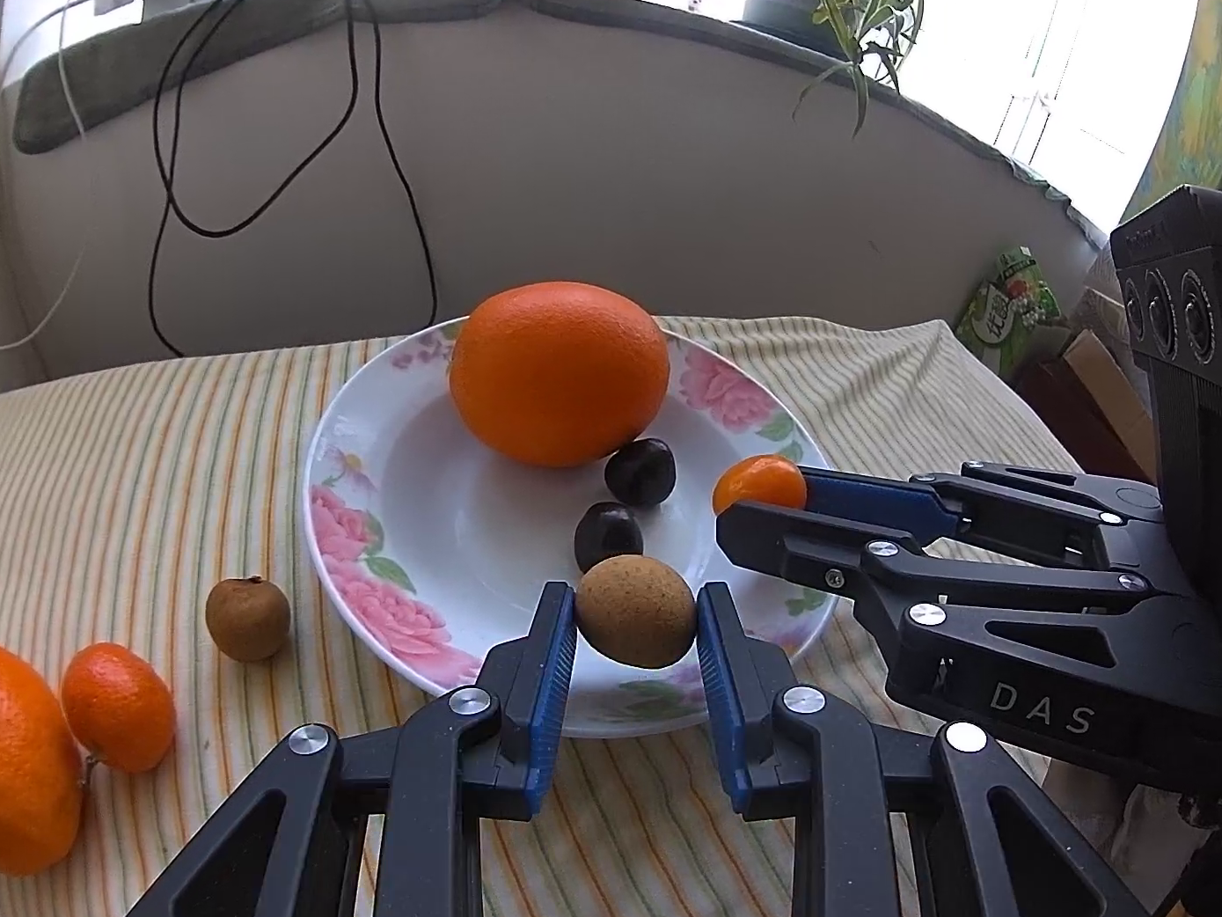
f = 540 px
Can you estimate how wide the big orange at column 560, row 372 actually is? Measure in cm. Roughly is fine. 7 cm
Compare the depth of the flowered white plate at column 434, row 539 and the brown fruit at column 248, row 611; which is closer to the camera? The brown fruit
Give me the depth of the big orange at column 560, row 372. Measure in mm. 161 mm
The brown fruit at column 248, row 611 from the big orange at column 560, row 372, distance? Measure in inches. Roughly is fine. 5 in
